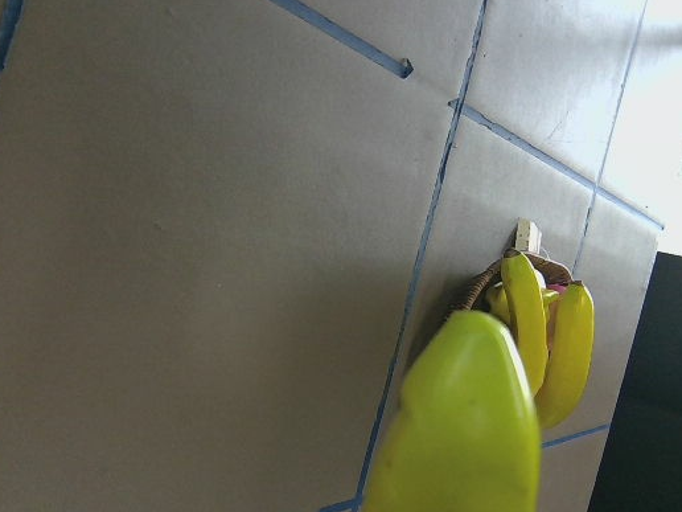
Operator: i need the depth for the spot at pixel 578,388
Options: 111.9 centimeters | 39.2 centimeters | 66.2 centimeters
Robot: 66.2 centimeters
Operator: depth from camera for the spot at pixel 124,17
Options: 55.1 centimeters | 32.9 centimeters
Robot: 32.9 centimeters
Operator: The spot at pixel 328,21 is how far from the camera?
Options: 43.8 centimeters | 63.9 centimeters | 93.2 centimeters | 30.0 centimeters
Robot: 43.8 centimeters
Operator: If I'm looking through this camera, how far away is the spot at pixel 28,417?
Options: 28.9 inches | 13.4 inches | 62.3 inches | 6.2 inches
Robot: 13.4 inches
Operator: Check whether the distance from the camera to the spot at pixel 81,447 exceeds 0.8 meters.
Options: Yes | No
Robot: No
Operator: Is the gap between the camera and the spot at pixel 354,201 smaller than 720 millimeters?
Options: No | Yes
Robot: Yes
